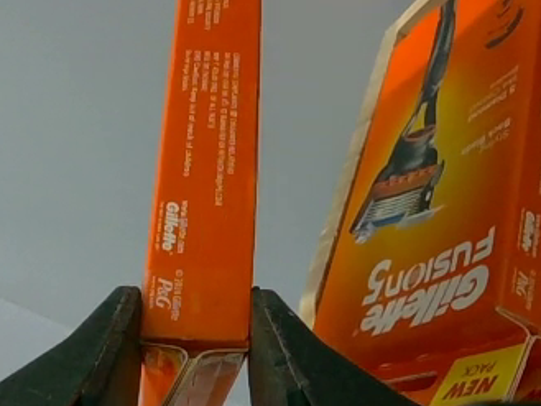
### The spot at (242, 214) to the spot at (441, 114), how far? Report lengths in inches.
about 5.4 inches

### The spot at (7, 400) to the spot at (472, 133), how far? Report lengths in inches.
about 7.4 inches

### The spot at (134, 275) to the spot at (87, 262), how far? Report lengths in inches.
about 2.2 inches

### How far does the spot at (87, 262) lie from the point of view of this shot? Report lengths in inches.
about 28.9 inches

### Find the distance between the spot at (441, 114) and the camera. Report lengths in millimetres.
about 257 millimetres

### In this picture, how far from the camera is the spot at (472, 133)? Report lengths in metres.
about 0.229 metres

